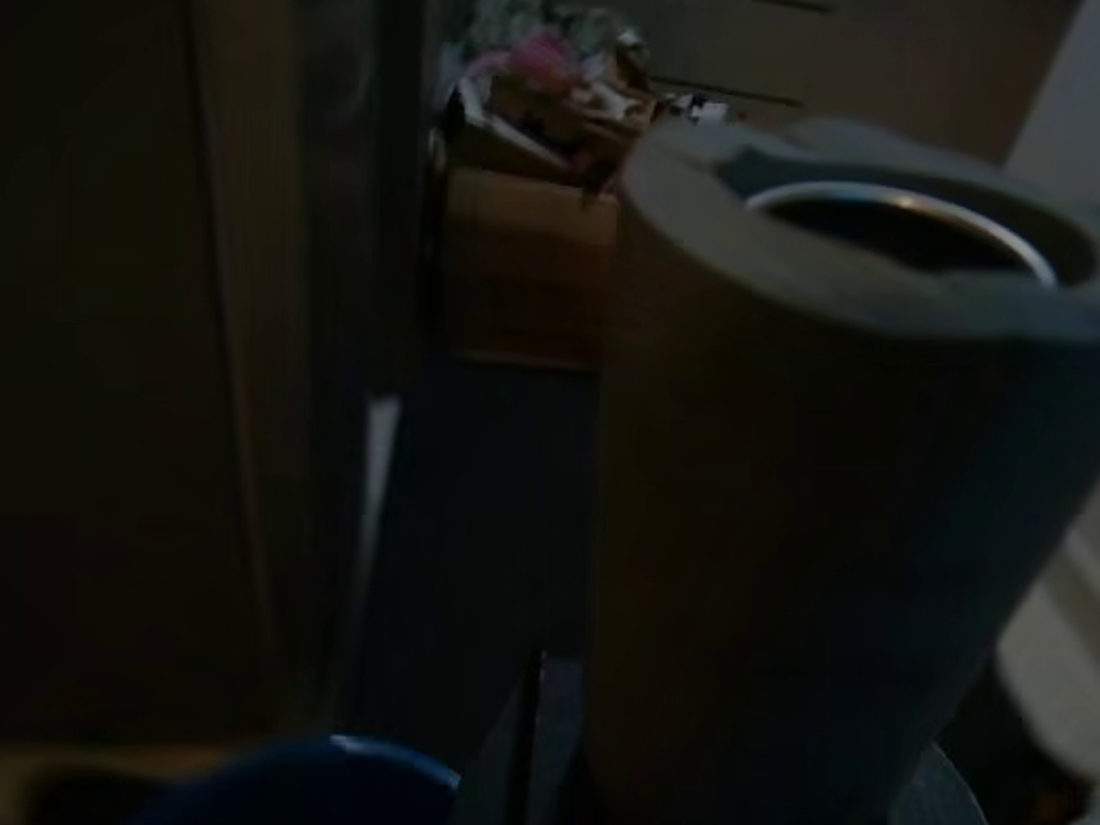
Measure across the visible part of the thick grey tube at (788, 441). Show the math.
Actual size ≈ 5.6 cm
Opposite edges: (591, 766), (961, 159)
Size in the image = √((961 − 591)² + (766 − 159)²) = 711 px
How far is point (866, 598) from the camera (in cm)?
6.1
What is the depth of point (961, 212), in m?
0.061
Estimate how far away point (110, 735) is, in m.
0.866
